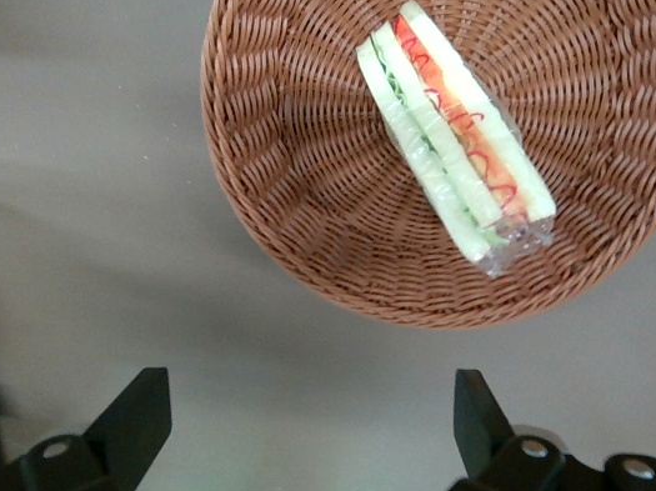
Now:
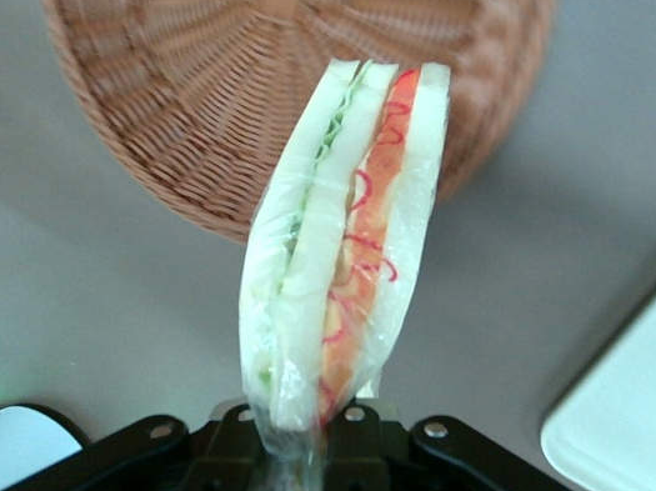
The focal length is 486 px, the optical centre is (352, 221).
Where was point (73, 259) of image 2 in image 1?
[261, 396]
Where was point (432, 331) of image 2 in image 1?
[632, 332]
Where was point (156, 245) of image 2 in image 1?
[347, 354]
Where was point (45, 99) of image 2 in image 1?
[202, 266]
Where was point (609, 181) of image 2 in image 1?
out of view
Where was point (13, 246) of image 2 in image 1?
[194, 407]
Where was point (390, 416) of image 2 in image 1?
on the gripper
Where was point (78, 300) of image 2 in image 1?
[274, 431]
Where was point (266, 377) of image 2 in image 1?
moved
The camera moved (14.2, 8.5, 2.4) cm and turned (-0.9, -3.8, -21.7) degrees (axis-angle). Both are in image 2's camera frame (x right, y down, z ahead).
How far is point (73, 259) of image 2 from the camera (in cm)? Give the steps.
Same point in image 1: (261, 396)
Lens distortion: small
With the camera's turn undone = (261, 396) rotated by (0.9, 3.8, 21.7) degrees = (238, 346)
Disparity in x = 238 - 73 = 165 px
Pixels from centre = 238 - 352 = -114 px
Depth = (focal length * move right - pixels from centre * move ahead) / disparity = (486 * 14.2 - (-114) * 2.4) / 165 = (6901.2 - (-273.6)) / 165 = 7174.8 / 165 = 43.5 cm
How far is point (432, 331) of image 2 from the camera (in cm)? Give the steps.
Same point in image 1: (632, 332)
Lens distortion: small
With the camera's turn undone = (632, 332) rotated by (0.9, 3.8, 21.7) degrees = (612, 433)
Disparity in x = 612 - 432 = 180 px
Pixels from centre = 612 - 352 = 260 px
Depth = (focal length * move right - pixels from centre * move ahead) / disparity = (486 * 14.2 - 260 * 2.4) / 180 = (6901.2 - 624) / 180 = 6277.2 / 180 = 34.9 cm
